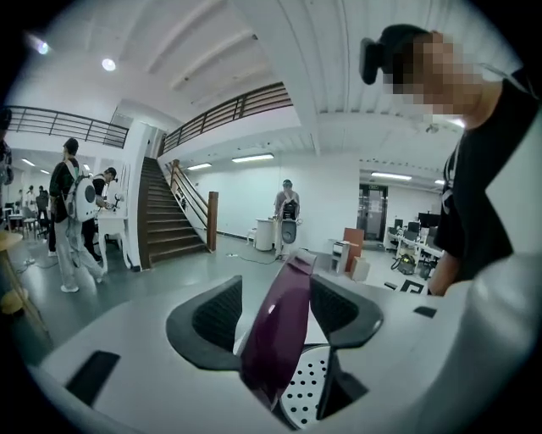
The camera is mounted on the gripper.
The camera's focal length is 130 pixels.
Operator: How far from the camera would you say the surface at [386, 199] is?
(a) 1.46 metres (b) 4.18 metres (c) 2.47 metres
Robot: (b) 4.18 metres
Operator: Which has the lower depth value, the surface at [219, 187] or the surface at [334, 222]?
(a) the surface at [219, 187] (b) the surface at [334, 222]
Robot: (b) the surface at [334, 222]
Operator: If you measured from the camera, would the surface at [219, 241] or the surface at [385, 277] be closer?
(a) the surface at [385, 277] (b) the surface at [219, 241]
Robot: (a) the surface at [385, 277]
